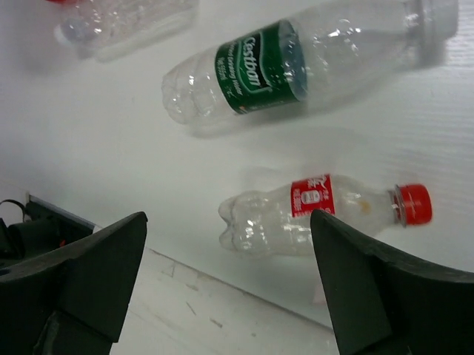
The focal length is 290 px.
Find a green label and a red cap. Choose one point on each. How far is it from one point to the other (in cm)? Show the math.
Green label: pixel (252, 79), depth ≈ 22.1 cm
Red cap: pixel (415, 196), depth ≈ 20.3 cm
Difference in the image plane ≈ 14.3 cm
Depth difference = 22.1 - 20.3 = 1.8 cm
Straight-line distance = sqrt(difference in the image plane^2 + depth difference^2) = sqrt(14.3^2 + 1.8^2) = 14.4 cm
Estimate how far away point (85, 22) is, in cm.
36.6
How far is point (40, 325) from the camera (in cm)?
7.0
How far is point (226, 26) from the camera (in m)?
0.30
